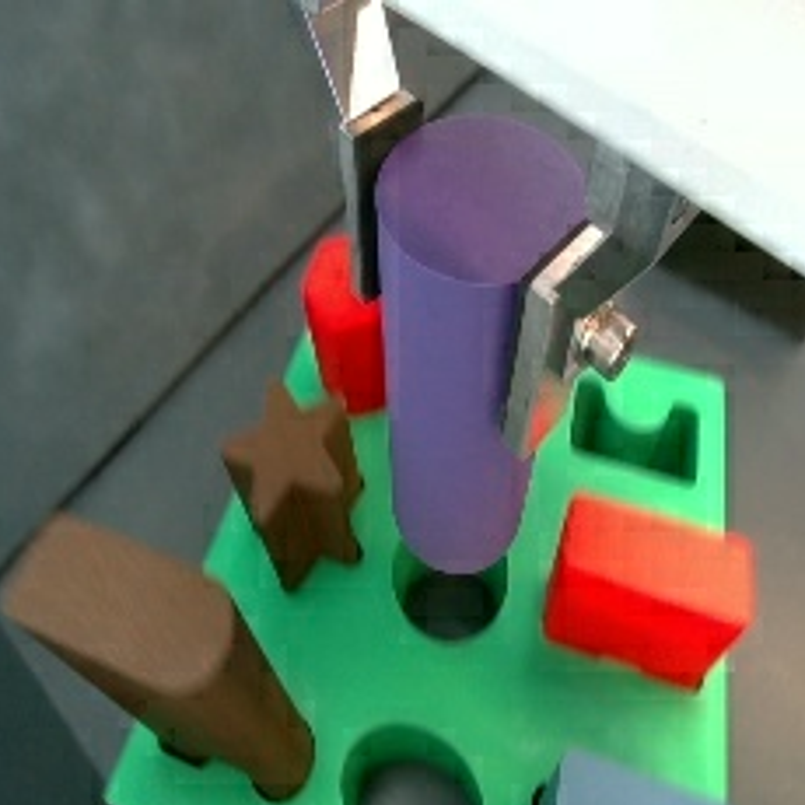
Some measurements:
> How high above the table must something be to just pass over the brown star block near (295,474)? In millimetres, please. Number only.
100
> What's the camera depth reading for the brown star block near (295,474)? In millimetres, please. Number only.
216
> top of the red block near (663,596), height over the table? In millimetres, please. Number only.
101
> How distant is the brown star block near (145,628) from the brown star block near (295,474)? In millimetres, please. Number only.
86
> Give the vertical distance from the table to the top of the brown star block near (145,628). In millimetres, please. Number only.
151
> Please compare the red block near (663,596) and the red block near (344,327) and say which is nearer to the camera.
red block near (663,596)
